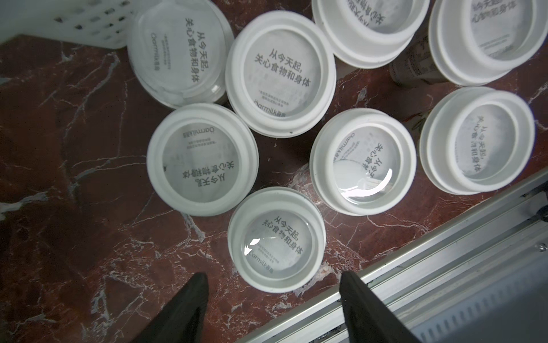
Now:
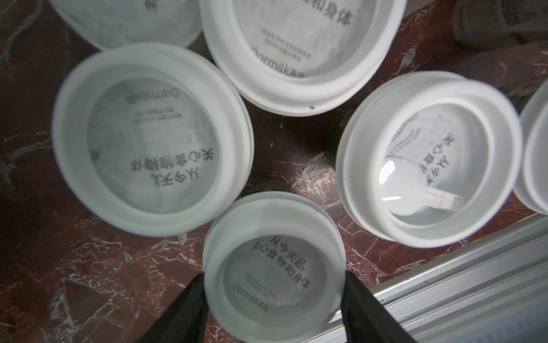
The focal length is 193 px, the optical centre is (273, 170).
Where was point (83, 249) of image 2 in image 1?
[122, 249]
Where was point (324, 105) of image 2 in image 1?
[298, 131]
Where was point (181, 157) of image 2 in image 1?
[214, 167]
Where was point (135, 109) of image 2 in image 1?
[188, 138]
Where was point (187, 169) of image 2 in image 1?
[218, 175]
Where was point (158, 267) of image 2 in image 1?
[181, 262]
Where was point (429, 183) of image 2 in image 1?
[370, 176]
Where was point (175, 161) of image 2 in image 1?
[211, 169]
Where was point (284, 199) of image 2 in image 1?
[281, 190]
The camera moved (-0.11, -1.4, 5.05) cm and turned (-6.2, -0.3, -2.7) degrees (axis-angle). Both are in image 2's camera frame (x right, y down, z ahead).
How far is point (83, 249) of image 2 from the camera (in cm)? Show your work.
Same point in image 1: (122, 249)
Lens distortion: small
With the camera's turn undone = (122, 249) rotated by (6.2, 0.3, 2.7) degrees = (126, 219)
Parallax in x = 126 - 83 = 43 px
Pixels from centre = 126 - 273 = -147 px
Depth = (focal length * move right - pixels from centre * move ahead) / parallax = (193 * (-0.11) - (-147) * 5.05) / 43 = (-21.23 - (-742.35)) / 43 = 721.12 / 43 = 16.8 cm
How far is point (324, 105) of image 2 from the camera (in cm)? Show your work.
Same point in image 1: (298, 131)
Lens distortion: small
With the camera's turn undone = (298, 131) rotated by (6.2, 0.3, 2.7) degrees = (302, 110)
Parallax in x = 302 - 324 = -22 px
Pixels from centre = 302 - 273 = 29 px
Depth = (focal length * move right - pixels from centre * move ahead) / parallax = (193 * (-0.11) - 29 * 5.05) / (-22) = (-21.23 - 146.45) / (-22) = -167.68 / (-22) = 7.6 cm
